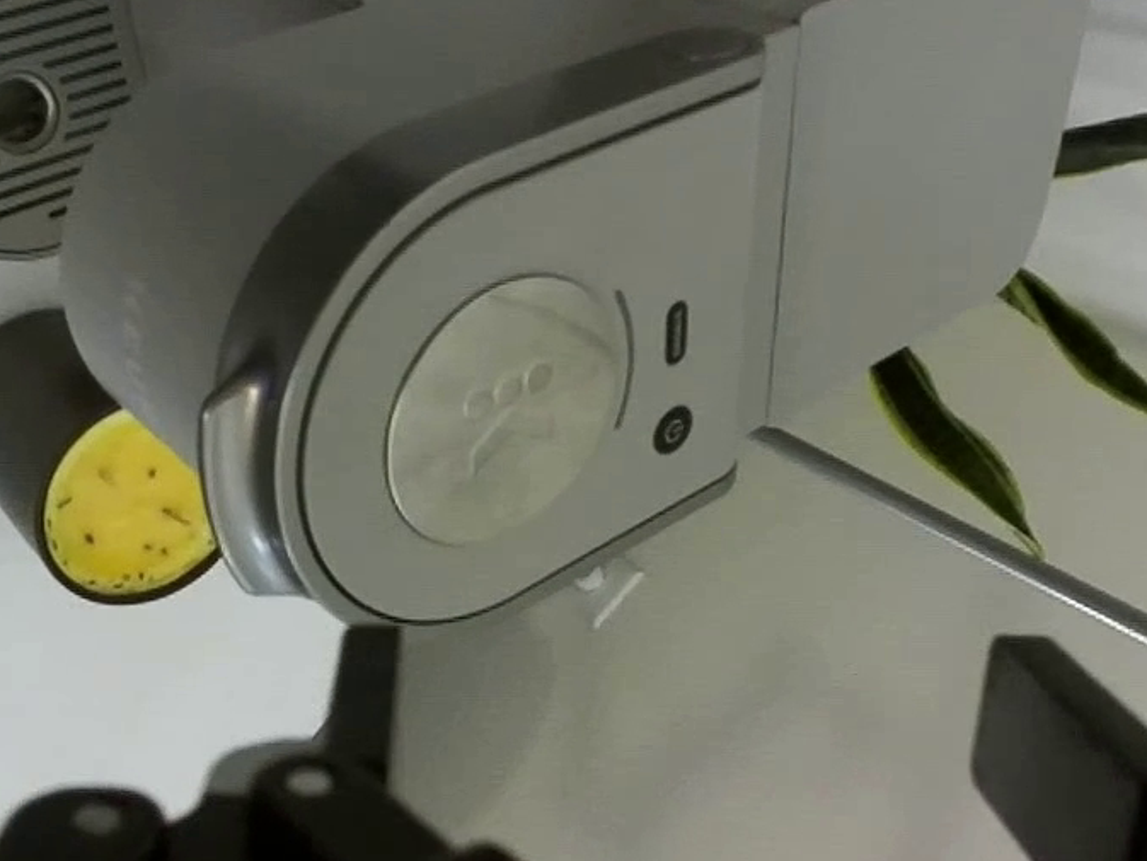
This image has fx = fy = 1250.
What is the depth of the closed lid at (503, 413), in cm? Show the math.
Actual size: about 6.2 cm
Edge pixels: (429, 538), (578, 288)
Size in the image = sqrt((578 - 429)^2 + (538 - 288)^2) = 291 px
Distance from the camera = focal length * actual size / size in the image = 1250 * 6.2 / 291 = 26.6 cm
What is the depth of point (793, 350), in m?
0.341
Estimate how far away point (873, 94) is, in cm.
31.7
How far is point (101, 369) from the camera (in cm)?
27.3
